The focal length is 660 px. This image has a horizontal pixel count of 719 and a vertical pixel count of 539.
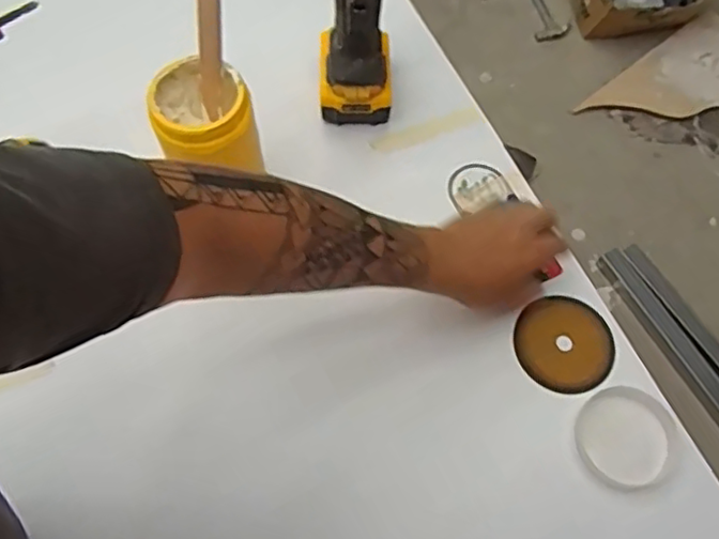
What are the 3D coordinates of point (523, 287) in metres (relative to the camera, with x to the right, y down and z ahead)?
(0.157, 0.017, 0.628)

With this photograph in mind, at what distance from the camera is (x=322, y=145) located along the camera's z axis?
769 millimetres

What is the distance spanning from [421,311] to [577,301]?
6.51 inches

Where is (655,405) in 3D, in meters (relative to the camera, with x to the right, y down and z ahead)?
(0.279, 0.129, 0.620)

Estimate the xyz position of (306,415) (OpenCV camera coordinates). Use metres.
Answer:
(-0.051, 0.141, 0.640)

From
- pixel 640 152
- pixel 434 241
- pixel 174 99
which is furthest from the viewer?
pixel 640 152

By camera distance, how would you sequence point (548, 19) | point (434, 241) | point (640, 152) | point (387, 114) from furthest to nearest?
1. point (548, 19)
2. point (640, 152)
3. point (387, 114)
4. point (434, 241)

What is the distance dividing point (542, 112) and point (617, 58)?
31.6 centimetres

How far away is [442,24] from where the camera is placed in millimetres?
1994

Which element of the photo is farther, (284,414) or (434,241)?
(284,414)

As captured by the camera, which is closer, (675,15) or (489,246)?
(489,246)

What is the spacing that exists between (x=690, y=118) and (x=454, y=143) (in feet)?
4.625

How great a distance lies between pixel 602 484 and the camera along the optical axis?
60.8cm

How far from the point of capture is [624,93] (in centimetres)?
189.4

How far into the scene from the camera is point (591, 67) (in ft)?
6.333

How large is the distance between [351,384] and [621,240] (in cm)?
125.6

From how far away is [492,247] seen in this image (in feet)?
1.903

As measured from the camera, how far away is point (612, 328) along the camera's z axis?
673 mm

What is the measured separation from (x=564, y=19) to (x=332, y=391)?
1.734 meters

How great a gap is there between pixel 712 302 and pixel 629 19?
0.834 meters

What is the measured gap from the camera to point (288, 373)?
649 millimetres

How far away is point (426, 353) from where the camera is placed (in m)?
0.650

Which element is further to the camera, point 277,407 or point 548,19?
point 548,19
